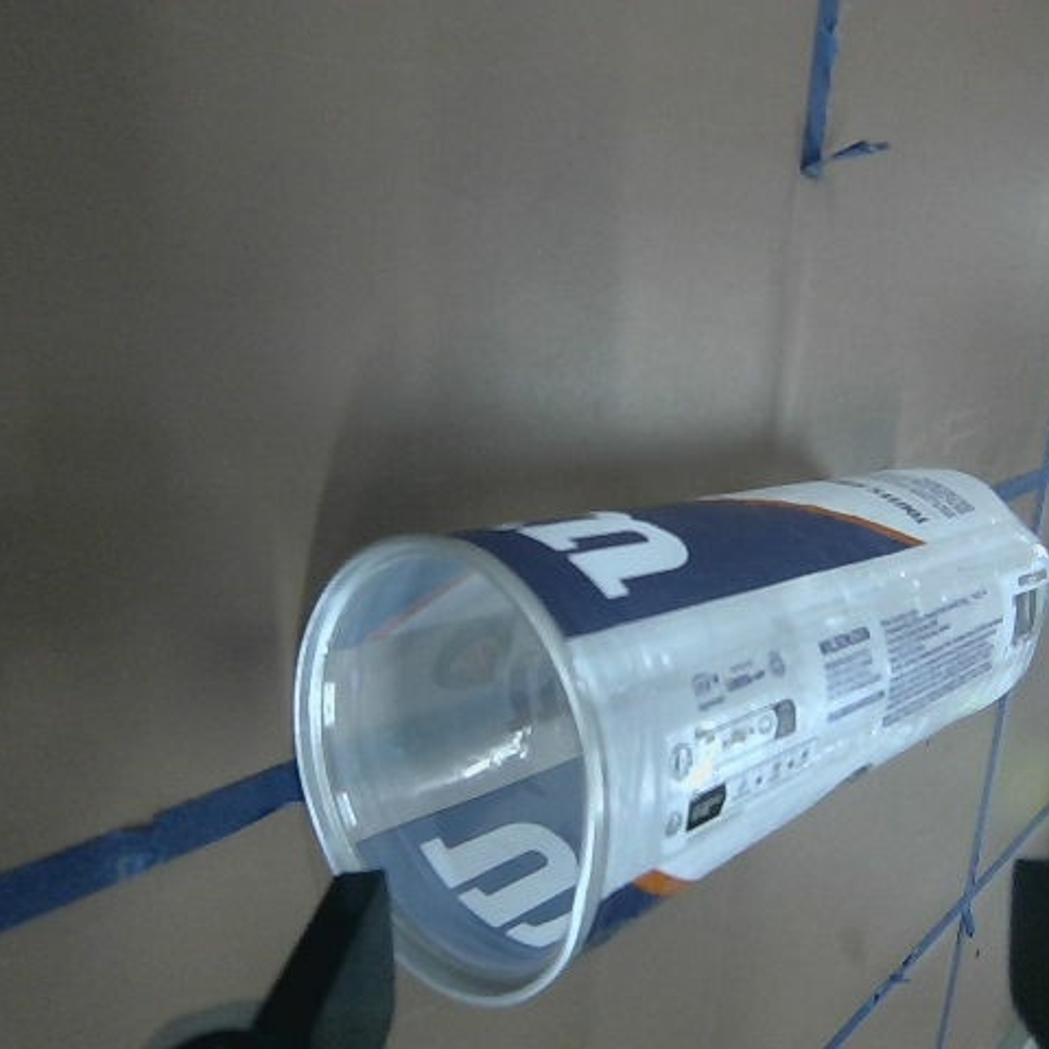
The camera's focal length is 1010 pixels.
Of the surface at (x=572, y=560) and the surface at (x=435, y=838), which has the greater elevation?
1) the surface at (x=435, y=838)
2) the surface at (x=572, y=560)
2) the surface at (x=572, y=560)
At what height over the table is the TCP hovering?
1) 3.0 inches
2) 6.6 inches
1) 3.0 inches
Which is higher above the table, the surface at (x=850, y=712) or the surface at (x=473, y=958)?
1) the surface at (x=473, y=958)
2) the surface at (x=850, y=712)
2) the surface at (x=850, y=712)
